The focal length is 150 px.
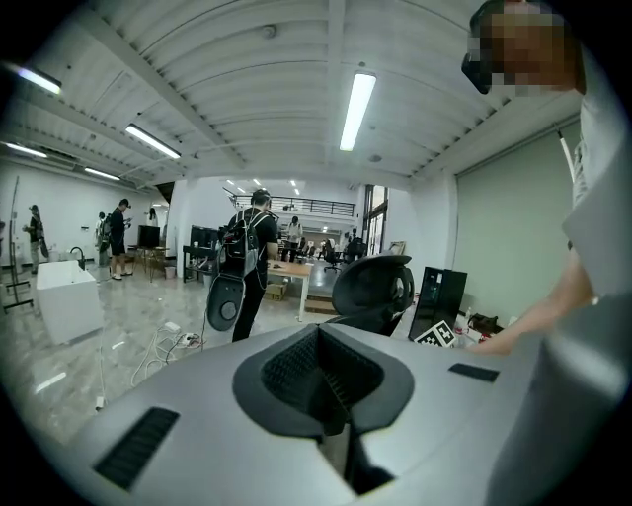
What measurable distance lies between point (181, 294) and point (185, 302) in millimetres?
471

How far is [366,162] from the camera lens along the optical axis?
2.749 meters

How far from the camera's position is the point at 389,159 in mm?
2488

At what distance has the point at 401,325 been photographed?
7.429 feet

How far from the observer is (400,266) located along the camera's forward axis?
412mm

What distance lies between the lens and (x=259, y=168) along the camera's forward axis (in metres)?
3.106

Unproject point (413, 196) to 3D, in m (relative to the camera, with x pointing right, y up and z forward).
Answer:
(2.193, 1.278, 2.939)

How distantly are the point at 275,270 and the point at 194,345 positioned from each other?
142.7 cm

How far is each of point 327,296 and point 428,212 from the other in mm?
2622

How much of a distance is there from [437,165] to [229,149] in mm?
3963

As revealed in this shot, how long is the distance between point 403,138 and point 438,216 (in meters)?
1.466

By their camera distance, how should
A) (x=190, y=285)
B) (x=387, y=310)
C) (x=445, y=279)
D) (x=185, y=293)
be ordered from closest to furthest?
(x=387, y=310) < (x=445, y=279) < (x=185, y=293) < (x=190, y=285)

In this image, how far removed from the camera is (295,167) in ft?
10.022

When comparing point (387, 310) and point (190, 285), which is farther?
point (190, 285)

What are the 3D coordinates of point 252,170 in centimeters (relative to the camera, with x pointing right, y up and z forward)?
(-152.1, 193.6, 311.5)

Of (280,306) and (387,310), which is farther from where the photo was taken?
(280,306)

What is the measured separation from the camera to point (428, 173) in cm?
231.8

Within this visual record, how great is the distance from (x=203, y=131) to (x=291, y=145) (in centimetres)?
154.9

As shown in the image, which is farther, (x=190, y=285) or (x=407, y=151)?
(x=190, y=285)

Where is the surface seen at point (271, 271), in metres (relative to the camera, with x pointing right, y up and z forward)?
(-0.681, -0.284, 2.164)

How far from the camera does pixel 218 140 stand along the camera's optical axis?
2.037 m

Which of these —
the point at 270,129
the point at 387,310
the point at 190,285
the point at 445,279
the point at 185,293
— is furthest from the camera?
the point at 190,285

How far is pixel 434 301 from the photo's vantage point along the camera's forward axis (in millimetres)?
1580
